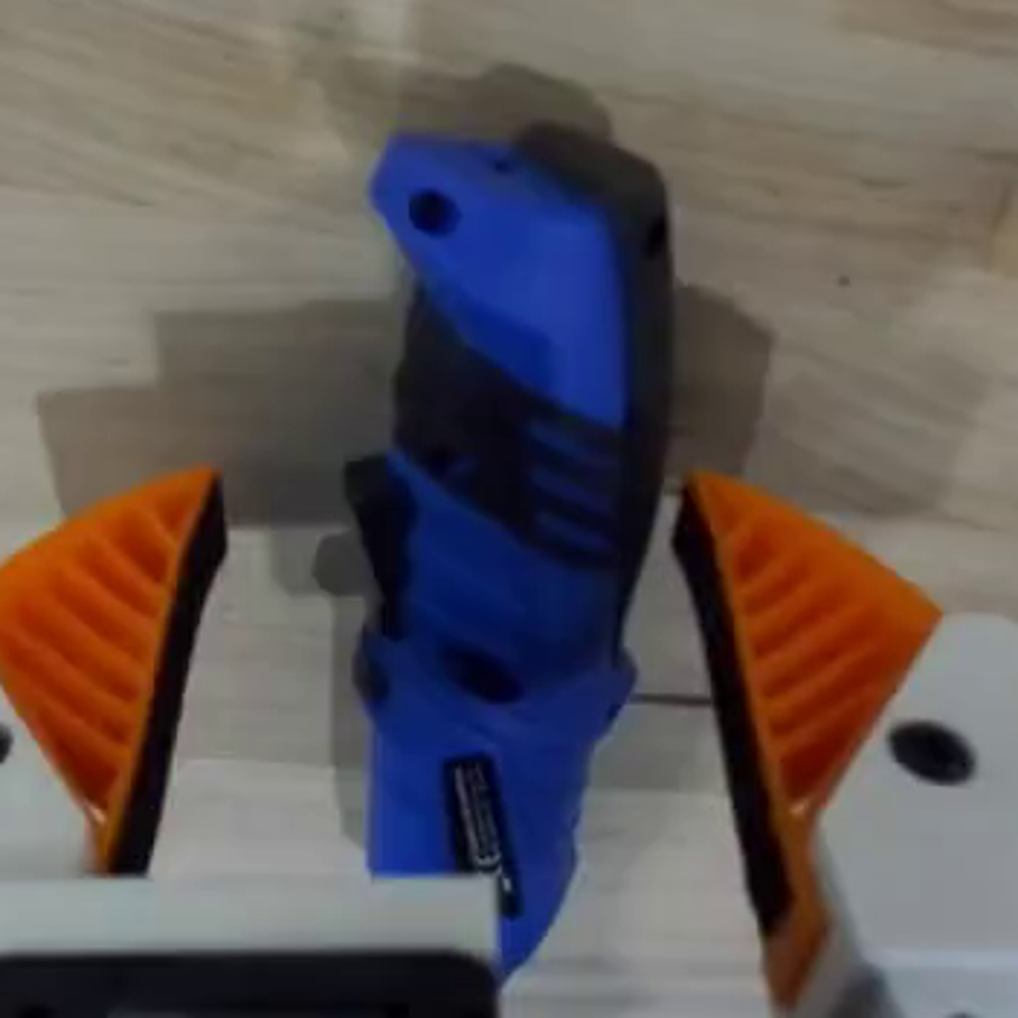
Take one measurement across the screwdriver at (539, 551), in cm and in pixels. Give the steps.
Real span ≈ 5.1 cm
Edge pixels: (365, 537), (639, 560)
Span in the image = √((639 - 365)² + (560 - 537)²) = 275 px
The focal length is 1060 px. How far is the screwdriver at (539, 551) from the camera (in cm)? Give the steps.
Distance = focal length · real span / span in the image = 1060 · 5.1 / 275 = 19.7 cm
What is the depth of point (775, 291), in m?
0.180
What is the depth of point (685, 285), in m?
0.178
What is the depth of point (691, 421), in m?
0.193
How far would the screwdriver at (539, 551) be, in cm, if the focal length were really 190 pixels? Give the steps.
Distance = focal length · real span / span in the image = 190 · 5.1 / 275 = 3.5 cm
